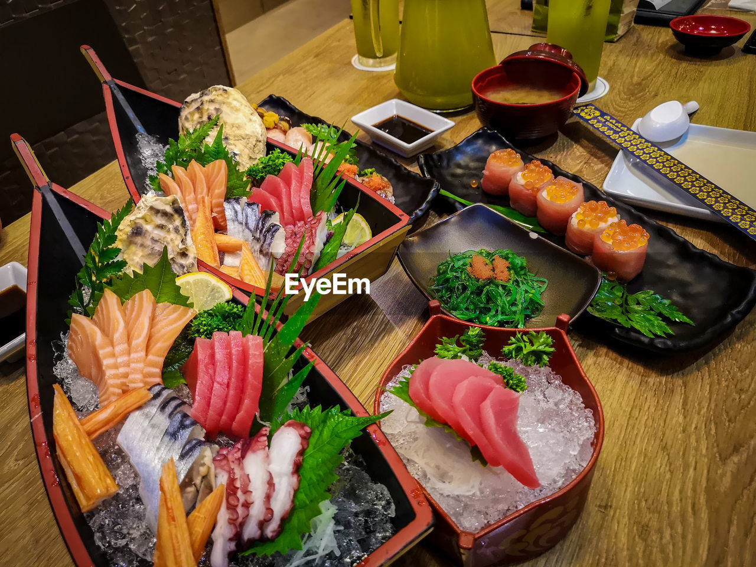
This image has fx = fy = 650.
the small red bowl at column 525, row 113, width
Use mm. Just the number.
105
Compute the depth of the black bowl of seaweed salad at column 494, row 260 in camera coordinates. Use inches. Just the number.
19.2
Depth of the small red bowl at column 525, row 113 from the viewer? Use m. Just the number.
0.615
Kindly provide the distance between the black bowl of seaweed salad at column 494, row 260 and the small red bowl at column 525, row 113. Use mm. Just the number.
199
